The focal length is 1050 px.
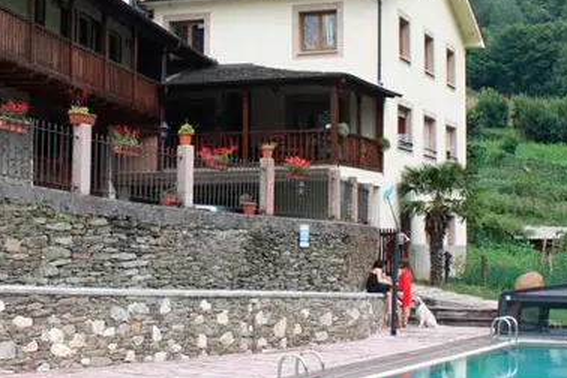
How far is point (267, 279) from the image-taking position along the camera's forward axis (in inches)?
757

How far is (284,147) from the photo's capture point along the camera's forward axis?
28664mm

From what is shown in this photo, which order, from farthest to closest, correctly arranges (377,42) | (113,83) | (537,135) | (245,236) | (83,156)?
(537,135)
(377,42)
(113,83)
(245,236)
(83,156)

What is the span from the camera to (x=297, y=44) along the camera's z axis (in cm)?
3097

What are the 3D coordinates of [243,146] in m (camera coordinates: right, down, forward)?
(-1.07, -1.14, 28.05)

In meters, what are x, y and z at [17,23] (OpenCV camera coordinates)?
(-5.21, -3.25, 20.47)

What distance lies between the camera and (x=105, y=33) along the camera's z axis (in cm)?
2513

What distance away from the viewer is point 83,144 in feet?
48.9

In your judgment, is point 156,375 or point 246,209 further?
point 246,209

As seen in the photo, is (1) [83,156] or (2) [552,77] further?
(2) [552,77]

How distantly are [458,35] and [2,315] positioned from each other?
28.8 meters

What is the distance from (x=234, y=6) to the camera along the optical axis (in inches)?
1240

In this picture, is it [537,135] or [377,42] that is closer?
[377,42]

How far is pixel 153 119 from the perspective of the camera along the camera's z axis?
2753cm

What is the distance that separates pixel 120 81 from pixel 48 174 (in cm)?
942

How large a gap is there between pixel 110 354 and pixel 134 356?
0.55m

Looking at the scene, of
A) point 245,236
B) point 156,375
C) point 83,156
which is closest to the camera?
point 156,375

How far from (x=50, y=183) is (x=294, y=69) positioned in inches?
626

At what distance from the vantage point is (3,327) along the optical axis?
11524 millimetres

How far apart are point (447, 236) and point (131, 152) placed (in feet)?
61.8

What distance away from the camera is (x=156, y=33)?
27599 mm

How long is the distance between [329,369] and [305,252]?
6.78 meters

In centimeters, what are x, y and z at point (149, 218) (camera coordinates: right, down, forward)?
(-200, 43, 1560)
